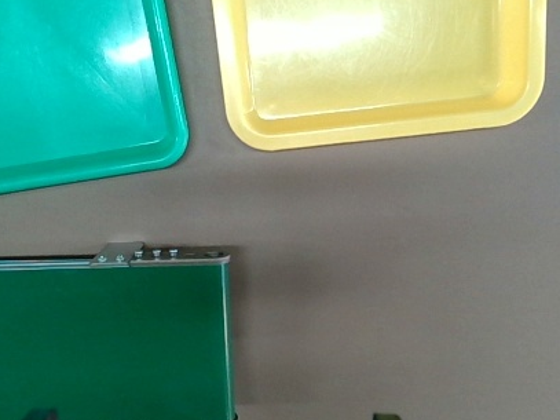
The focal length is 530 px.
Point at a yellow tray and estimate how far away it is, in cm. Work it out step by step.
Location: (376, 17)
Edge pixels: (216, 24), (544, 24)
Apparent size = 544 - 216 = 328 px
Real size ≈ 26.7 cm
Distance from the camera = focal length · real size / apparent size = 530 · 26.7 / 328 = 43.1 cm
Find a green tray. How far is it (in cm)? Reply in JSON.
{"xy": [11, 15], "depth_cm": 45.5}
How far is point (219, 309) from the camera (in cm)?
45.0
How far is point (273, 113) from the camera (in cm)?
47.2
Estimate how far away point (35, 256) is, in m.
0.510
